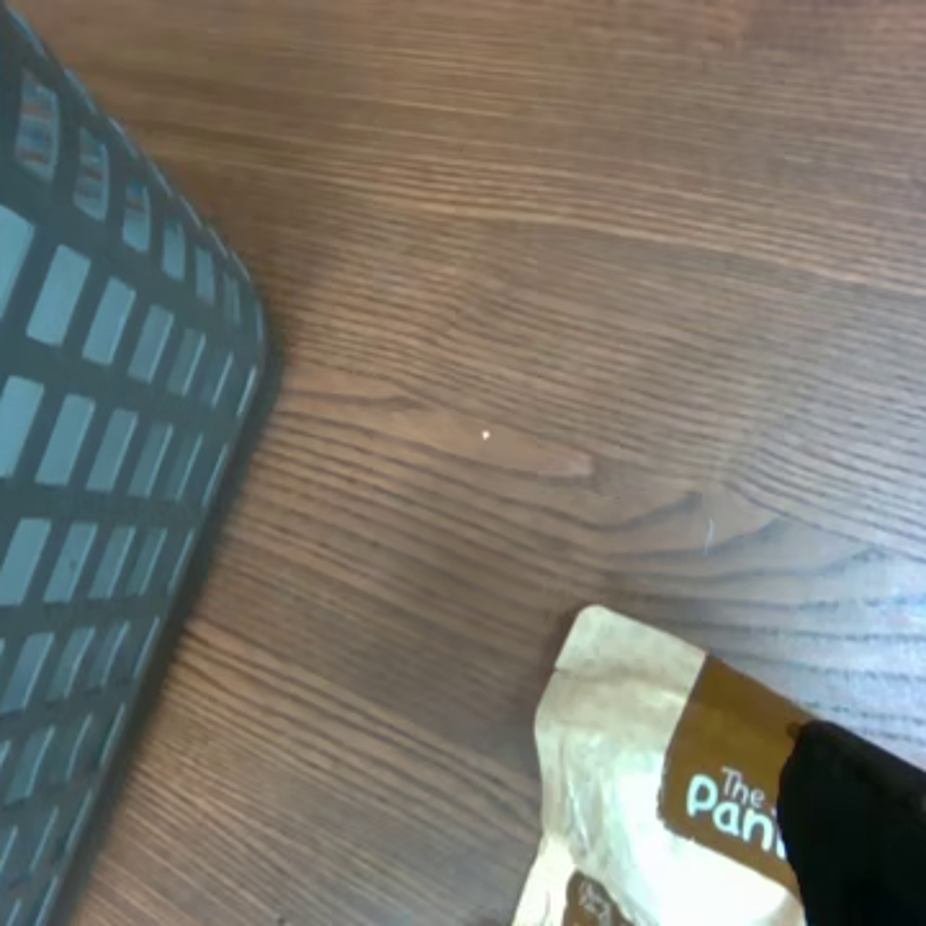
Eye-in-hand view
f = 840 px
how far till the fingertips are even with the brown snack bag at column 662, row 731 About 5.0 inches.
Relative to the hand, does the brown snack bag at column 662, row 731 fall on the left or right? Right.
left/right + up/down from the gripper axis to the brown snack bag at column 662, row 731 Right: 3.6 inches, down: 4.6 inches.
